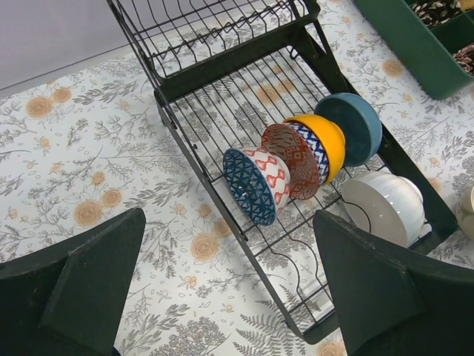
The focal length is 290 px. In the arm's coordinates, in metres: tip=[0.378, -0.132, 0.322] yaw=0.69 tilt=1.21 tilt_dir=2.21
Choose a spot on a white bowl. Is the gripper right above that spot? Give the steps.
White bowl: pixel (382, 202)
Spot straight below the gripper: (207, 257)
Offset right in the picture ≈ 0.214 m
Offset up in the picture ≈ 0.060 m
Picture right, in the arm's axes = (cos(yaw), sin(yaw)) = (cos(0.69), sin(0.69)) = (0.771, 0.637)
Picture up, in the arm's axes = (-sin(yaw), cos(yaw)) = (-0.637, 0.771)
Move = offset right * picture right + offset up * picture up = 0.214 * (0.771, 0.637) + 0.060 * (-0.637, 0.771) = (0.127, 0.183) m
New position = tip + move = (0.378, -0.132) + (0.127, 0.183) = (0.505, 0.051) m
Distance to move = sqrt(0.127^2 + 0.183^2) = 0.223 m
Lined up (within 0.02 m)? 0.223 >= 0.02, so no
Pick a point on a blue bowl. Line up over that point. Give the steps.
Blue bowl: pixel (346, 109)
Spot straight below the gripper: (207, 257)
Offset right in the picture ≈ 0.185 m
Offset up in the picture ≈ 0.194 m
Picture right, in the arm's axes = (cos(yaw), sin(yaw)) = (cos(0.69), sin(0.69)) = (0.771, 0.637)
Picture up, in the arm's axes = (-sin(yaw), cos(yaw)) = (-0.637, 0.771)
Move = offset right * picture right + offset up * picture up = 0.185 * (0.771, 0.637) + 0.194 * (-0.637, 0.771) = (0.019, 0.267) m
New position = tip + move = (0.378, -0.132) + (0.019, 0.267) = (0.397, 0.135) m
Distance to move = sqrt(0.019^2 + 0.267^2) = 0.268 m
Lined up to begin with (within 0.02 m)? 0.268 >= 0.02, so no
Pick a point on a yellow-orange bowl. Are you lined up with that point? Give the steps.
Yellow-orange bowl: pixel (331, 137)
Spot straight below the gripper: (207, 257)
Offset right in the picture ≈ 0.155 m
Offset up in the picture ≈ 0.146 m
Picture right, in the arm's axes = (cos(yaw), sin(yaw)) = (cos(0.69), sin(0.69)) = (0.771, 0.637)
Picture up, in the arm's axes = (-sin(yaw), cos(yaw)) = (-0.637, 0.771)
Move = offset right * picture right + offset up * picture up = 0.155 * (0.771, 0.637) + 0.146 * (-0.637, 0.771) = (0.027, 0.211) m
New position = tip + move = (0.378, -0.132) + (0.027, 0.211) = (0.405, 0.079) m
Distance to move = sqrt(0.027^2 + 0.211^2) = 0.213 m
Lined up (within 0.02 m)? 0.213 >= 0.02, so no
